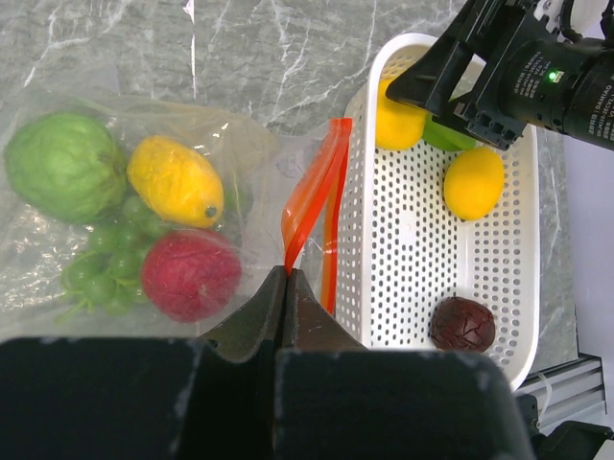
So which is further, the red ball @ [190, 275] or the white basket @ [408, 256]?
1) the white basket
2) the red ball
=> 1) the white basket
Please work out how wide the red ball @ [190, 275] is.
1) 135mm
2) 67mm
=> 2) 67mm
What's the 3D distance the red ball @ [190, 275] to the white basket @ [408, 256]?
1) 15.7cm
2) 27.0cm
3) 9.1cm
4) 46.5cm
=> 2) 27.0cm
